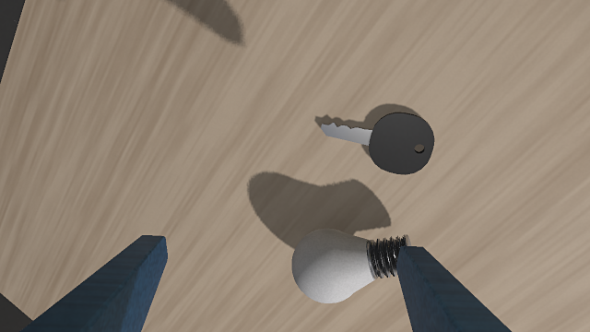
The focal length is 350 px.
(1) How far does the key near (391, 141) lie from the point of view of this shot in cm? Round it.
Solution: Maybe 15 centimeters.
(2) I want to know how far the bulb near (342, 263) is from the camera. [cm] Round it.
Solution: The bulb near (342, 263) sits about 14 centimeters away.
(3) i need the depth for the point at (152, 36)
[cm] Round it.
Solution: I'd say 17 centimeters.
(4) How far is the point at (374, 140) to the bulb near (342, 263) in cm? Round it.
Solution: Best guess: 5 centimeters.
